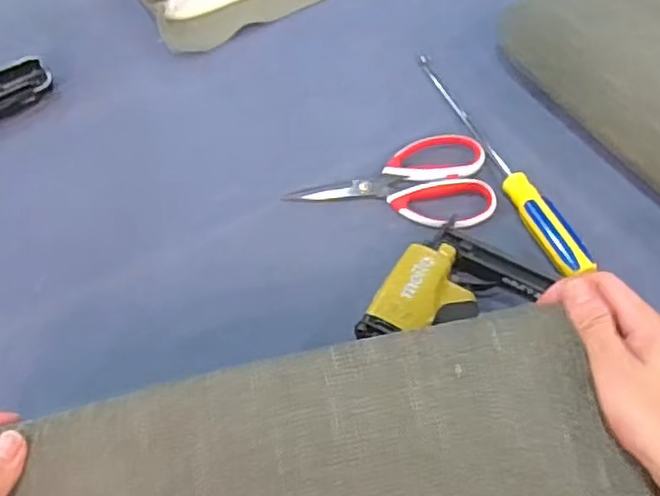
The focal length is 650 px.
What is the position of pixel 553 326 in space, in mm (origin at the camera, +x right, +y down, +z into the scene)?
(150, 53, 435)

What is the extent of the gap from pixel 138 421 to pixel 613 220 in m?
0.435

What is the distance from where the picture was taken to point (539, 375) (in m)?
0.421

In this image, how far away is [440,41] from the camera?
0.710m

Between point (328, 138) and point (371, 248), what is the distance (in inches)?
5.48

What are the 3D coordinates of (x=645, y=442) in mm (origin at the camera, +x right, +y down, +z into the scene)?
(186, 115, 382)

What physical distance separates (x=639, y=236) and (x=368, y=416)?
1.053 feet

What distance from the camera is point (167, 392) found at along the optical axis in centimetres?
40.7

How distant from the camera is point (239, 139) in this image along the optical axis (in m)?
0.650

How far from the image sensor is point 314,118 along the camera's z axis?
0.664 metres

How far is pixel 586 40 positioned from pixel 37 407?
57.1cm

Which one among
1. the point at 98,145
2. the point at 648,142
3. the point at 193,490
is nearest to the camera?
the point at 193,490

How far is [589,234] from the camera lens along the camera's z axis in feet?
1.895

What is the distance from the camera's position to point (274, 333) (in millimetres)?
556

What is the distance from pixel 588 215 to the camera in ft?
1.932

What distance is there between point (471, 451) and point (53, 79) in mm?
546

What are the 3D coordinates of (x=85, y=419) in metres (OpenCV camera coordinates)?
(-0.151, 0.106, 0.400)

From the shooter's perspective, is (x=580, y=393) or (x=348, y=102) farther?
(x=348, y=102)

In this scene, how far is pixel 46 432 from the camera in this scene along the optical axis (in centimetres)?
39.9

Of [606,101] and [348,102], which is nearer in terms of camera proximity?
[606,101]

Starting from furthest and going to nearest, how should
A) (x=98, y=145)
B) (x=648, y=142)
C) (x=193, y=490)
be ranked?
(x=98, y=145) → (x=648, y=142) → (x=193, y=490)

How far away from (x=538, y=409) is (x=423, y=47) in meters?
0.434

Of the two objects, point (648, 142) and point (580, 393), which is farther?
point (648, 142)
